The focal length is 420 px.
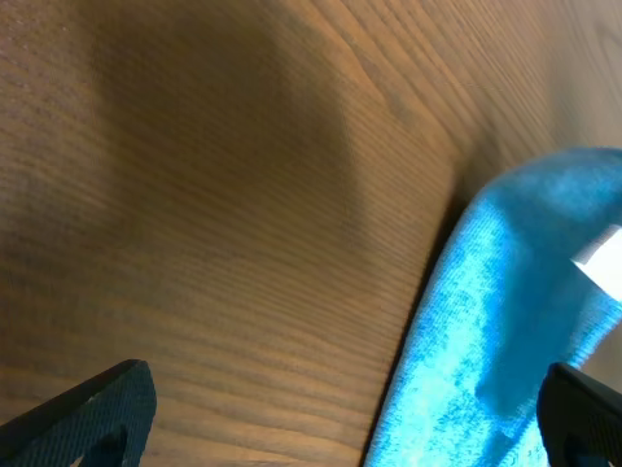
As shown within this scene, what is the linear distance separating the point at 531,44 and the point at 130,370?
36.4 cm

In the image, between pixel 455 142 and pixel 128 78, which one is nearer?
pixel 128 78

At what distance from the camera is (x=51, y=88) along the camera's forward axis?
13.6cm

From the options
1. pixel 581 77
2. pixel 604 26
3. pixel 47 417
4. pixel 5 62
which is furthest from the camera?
pixel 604 26

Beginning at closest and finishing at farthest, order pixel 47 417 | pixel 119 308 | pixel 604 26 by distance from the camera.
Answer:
pixel 47 417 < pixel 119 308 < pixel 604 26

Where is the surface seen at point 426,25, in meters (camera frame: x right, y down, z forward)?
(0.069, -0.123, 0.243)

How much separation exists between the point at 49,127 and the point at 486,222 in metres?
0.20

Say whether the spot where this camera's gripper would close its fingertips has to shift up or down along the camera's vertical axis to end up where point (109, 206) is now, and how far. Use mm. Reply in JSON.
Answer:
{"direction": "up", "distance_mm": 43}

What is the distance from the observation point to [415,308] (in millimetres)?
245

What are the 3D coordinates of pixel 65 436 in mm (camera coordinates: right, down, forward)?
(-39, 33, 70)

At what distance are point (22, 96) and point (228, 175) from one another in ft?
0.23

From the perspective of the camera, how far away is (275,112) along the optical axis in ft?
0.60

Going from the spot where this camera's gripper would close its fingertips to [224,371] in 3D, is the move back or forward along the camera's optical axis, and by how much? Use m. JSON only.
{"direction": "forward", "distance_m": 0.079}

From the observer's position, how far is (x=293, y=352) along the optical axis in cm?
19.4

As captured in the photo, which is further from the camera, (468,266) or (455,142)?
(455,142)

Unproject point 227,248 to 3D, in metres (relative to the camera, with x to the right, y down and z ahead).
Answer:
(-0.033, 0.006, 0.173)

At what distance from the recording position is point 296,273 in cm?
19.4

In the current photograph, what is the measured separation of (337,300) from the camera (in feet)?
0.69

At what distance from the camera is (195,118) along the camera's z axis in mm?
164

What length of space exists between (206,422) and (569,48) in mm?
419

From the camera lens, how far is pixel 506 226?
212mm

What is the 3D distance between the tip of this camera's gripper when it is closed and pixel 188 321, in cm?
8.8

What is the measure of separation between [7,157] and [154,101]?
4.9 centimetres

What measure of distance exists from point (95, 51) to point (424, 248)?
18.7 cm

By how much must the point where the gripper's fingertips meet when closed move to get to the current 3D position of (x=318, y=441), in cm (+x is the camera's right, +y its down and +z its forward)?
(-0.2, 6.8, 11.0)

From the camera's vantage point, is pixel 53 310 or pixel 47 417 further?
pixel 53 310

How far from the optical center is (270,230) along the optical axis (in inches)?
7.28
